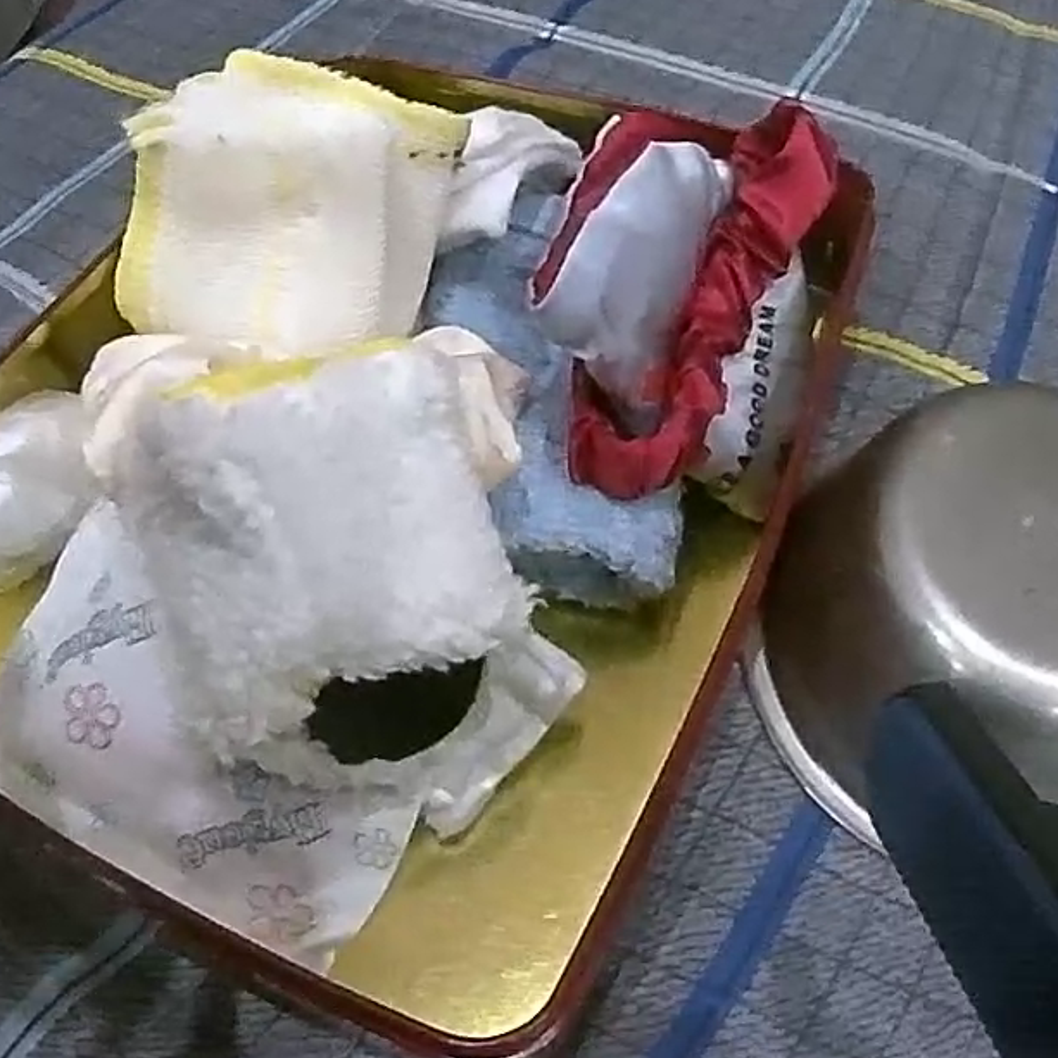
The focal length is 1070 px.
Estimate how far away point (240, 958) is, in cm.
15.1
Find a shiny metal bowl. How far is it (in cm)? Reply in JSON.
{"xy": [1015, 549], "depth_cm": 19.0}
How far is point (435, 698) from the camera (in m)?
0.188
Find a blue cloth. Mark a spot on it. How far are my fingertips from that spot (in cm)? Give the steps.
Where the fingertips would meet: pixel (429, 676), depth ≈ 12.9 cm
Blue cloth: pixel (594, 549), depth ≈ 21.6 cm
Ahead = object depth − fingertip depth = 21.6 − 12.9 = 8.7 cm
Right of the fingertips ≈ 3.5 cm
Down from the fingertips ≈ -0.2 cm
Distance = √(ahead² + right² + down²) = √(8.7² + 3.5² + (-0.2)²) = 9.4 cm
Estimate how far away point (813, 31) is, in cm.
40.3
